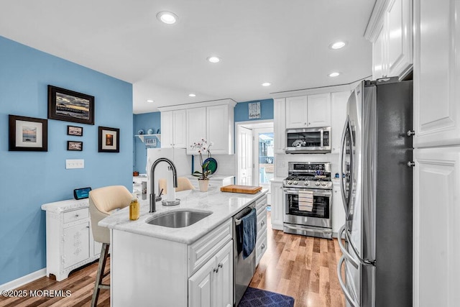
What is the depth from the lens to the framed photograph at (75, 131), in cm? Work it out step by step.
Opposite edges: (66, 130), (83, 131)
Actual span across the view: about 21.9 cm
Span in pixels = sqrt((83 - 66)^2 + (131 - 130)^2) = 17 px
Focal length: about 220 px
Distance from the camera = focal length * actual span / span in pixels = 220 * 21.9 / 17 = 283.4 cm
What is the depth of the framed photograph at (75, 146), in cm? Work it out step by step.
Opposite edges: (66, 145), (83, 146)
Actual span across the view: about 21.7 cm
Span in pixels = sqrt((83 - 66)^2 + (146 - 145)^2) = 17 px
Distance from the camera = focal length * actual span / span in pixels = 220 * 21.7 / 17 = 280.8 cm
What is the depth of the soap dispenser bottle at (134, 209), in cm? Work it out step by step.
Opposite edges: (134, 195), (134, 220)
Actual span across the view: about 17.8 cm
Span in pixels = 220 - 195 = 25 px
Distance from the camera = focal length * actual span / span in pixels = 220 * 17.8 / 25 = 156.6 cm
